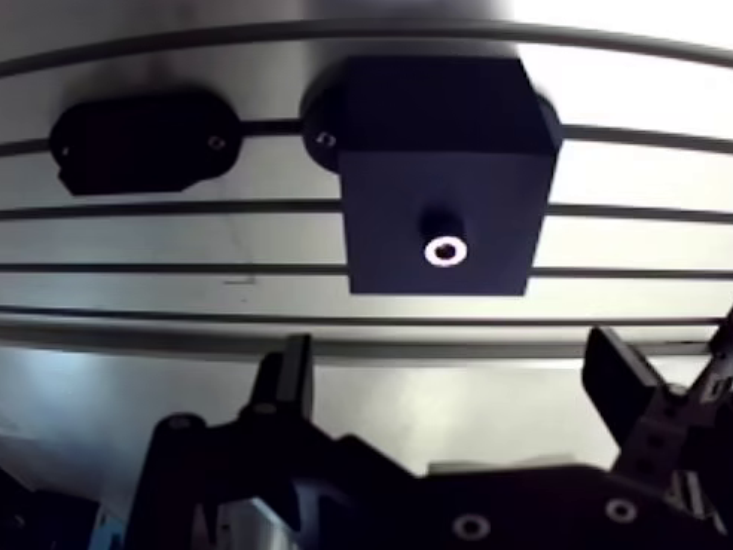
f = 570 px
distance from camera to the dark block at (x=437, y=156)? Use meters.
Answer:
0.185 meters
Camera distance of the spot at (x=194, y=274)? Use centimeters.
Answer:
34.4 centimeters
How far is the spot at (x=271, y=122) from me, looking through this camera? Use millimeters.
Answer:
266 millimeters
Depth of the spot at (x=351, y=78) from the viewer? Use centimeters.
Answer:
21.8 centimeters
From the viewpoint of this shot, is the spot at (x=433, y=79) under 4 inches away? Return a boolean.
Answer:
false
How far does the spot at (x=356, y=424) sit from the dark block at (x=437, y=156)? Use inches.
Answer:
12.5 inches
